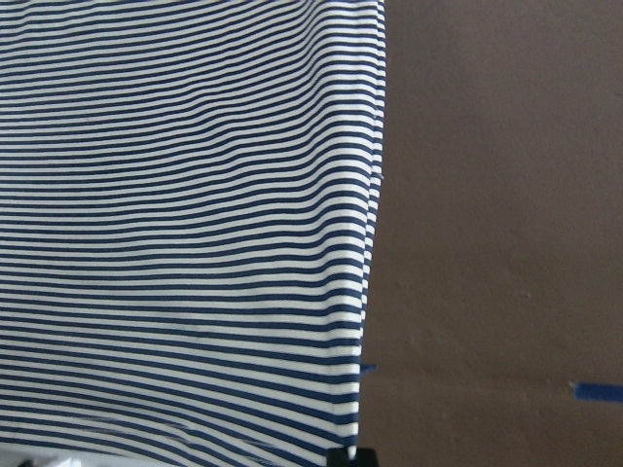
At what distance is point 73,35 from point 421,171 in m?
0.242

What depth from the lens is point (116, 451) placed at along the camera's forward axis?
0.689 feet

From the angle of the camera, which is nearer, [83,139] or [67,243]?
[67,243]

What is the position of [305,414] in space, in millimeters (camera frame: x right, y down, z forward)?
(-3, 74, 182)

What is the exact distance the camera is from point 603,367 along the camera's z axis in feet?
0.853

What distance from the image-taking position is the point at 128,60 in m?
0.285

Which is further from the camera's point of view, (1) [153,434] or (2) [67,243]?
(2) [67,243]

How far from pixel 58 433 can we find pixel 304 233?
15.5 centimetres

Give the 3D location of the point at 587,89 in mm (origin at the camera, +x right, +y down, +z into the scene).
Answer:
(161, -83, 263)

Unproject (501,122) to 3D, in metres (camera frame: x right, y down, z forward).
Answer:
(0.115, -0.067, 0.273)

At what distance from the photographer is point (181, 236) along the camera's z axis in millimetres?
240

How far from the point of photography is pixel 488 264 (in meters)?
0.274

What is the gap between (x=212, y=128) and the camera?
25.8 centimetres

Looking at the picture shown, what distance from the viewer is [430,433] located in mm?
280

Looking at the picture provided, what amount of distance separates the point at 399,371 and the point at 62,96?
0.906 feet

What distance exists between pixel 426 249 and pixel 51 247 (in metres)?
0.221

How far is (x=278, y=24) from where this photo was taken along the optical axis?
0.867ft

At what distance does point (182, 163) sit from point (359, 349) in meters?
0.147

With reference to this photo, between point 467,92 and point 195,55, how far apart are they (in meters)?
0.170

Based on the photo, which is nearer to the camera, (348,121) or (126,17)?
(348,121)

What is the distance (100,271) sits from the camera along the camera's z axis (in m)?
0.243

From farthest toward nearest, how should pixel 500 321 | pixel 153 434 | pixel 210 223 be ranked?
pixel 500 321, pixel 210 223, pixel 153 434

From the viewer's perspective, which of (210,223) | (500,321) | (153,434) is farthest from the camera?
(500,321)
